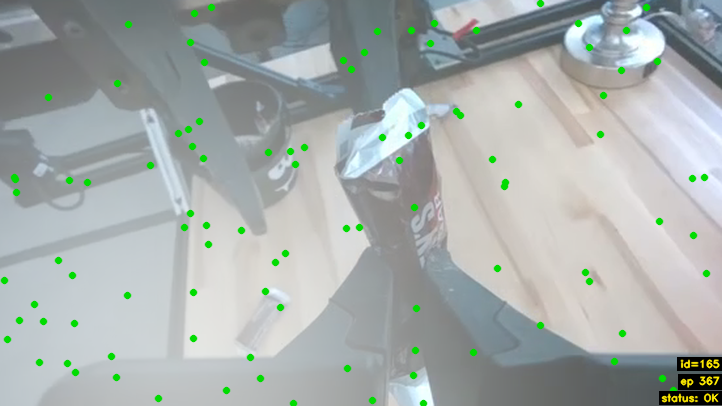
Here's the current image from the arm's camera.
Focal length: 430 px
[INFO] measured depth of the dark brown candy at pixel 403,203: 0.09 m
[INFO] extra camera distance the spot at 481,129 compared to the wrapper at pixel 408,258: 0.48 m
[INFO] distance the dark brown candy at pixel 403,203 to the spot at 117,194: 2.19 m
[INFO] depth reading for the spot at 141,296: 1.60 m
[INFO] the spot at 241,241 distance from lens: 0.55 m
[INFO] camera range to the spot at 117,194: 1.97 m
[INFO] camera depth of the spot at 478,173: 0.54 m
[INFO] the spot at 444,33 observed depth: 0.67 m
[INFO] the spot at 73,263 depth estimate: 1.78 m
